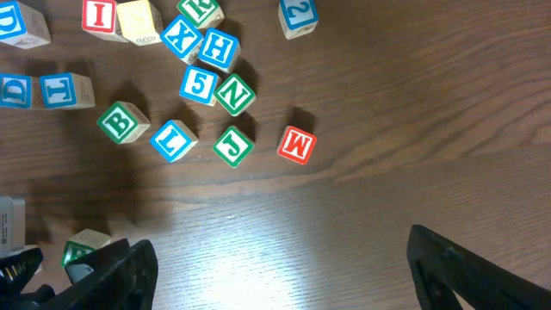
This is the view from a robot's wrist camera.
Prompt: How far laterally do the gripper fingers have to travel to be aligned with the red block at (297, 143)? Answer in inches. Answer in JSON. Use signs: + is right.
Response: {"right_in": 0.9}

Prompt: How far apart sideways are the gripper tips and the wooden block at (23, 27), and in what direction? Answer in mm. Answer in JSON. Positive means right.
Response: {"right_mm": -229}

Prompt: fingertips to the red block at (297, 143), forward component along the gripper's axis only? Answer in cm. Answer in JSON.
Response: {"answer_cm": 17.9}

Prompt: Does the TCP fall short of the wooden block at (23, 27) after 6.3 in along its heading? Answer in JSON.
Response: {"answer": true}

